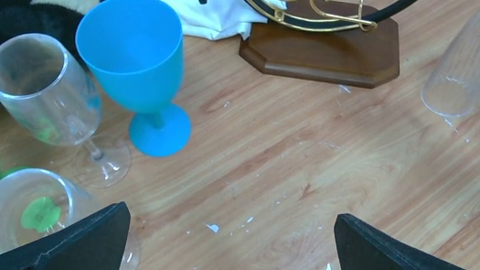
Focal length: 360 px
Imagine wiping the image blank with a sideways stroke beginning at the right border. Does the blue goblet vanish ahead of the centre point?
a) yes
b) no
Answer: b
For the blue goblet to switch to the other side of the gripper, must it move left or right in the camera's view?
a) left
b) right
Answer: b
